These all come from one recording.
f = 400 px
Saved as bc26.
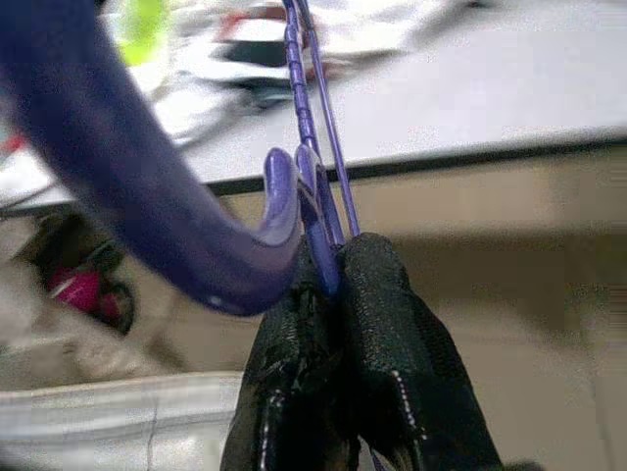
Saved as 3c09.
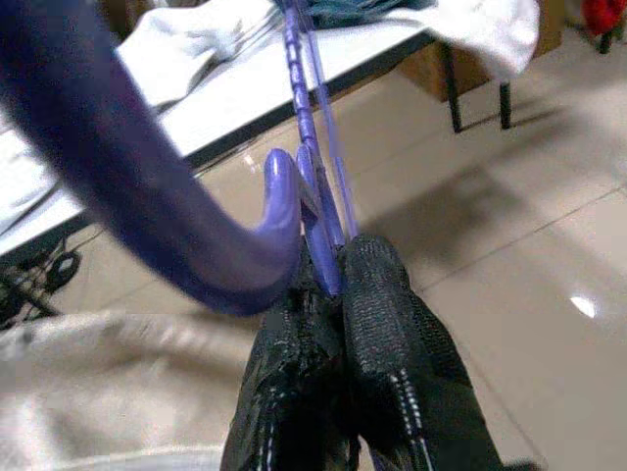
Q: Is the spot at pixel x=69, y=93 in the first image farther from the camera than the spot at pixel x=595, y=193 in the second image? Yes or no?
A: No
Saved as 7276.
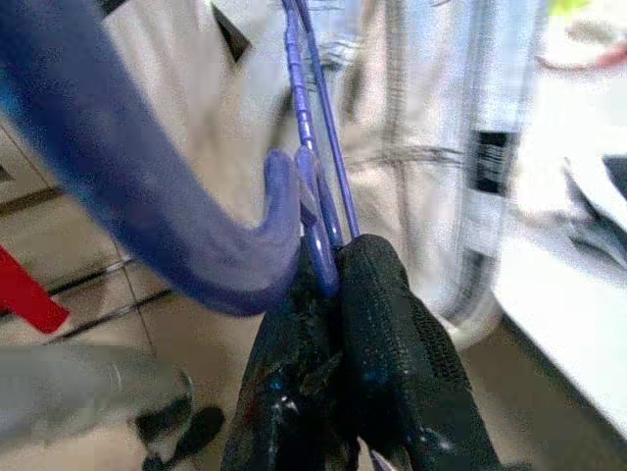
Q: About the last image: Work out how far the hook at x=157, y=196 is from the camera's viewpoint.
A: 4.9 centimetres
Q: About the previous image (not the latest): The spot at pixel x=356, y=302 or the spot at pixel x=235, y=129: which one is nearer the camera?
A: The spot at pixel x=356, y=302
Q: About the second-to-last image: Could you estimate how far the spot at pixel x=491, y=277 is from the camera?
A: 87.8 centimetres
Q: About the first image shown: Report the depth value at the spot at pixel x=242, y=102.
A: 34.4 centimetres
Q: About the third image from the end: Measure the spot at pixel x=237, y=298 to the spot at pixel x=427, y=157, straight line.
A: 24.5 centimetres
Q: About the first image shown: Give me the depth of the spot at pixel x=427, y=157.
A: 28.0 centimetres
